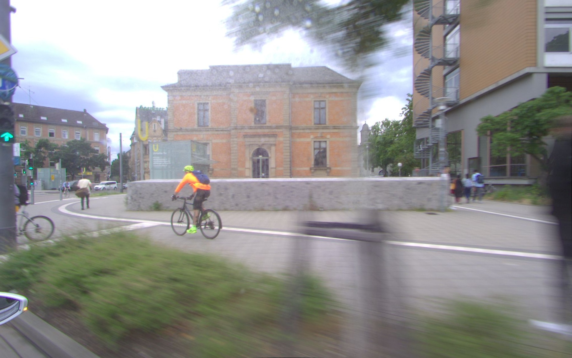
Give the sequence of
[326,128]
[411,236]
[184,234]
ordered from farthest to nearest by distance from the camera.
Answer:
[326,128]
[184,234]
[411,236]

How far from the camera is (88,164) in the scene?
70.5 m

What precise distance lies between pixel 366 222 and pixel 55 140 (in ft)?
288

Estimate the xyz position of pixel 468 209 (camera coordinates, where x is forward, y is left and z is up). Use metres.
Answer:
(12.73, -7.94, -1.06)

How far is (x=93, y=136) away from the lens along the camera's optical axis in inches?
3064

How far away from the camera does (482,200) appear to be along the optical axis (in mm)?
15644

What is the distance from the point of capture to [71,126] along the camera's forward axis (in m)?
74.7

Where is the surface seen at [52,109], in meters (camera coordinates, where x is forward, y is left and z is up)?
(74.68, 59.81, 18.27)

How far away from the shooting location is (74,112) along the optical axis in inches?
3070

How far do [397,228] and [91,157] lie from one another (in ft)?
291

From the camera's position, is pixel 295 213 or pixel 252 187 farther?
pixel 252 187

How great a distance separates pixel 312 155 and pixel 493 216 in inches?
830

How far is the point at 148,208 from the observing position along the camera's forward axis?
13.9 metres

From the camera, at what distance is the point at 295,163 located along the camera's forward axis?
30.5m

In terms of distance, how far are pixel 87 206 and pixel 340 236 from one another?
14.8 m

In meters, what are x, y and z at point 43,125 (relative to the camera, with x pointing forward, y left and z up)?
(70.93, 58.96, 13.73)

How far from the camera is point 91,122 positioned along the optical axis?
7831cm

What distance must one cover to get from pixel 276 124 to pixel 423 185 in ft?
66.3

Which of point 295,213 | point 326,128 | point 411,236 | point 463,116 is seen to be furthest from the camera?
point 326,128

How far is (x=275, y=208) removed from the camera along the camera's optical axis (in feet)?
41.7

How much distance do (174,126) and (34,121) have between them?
62.1 meters

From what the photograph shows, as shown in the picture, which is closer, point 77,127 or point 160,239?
point 160,239

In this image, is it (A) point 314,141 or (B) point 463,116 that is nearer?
(B) point 463,116
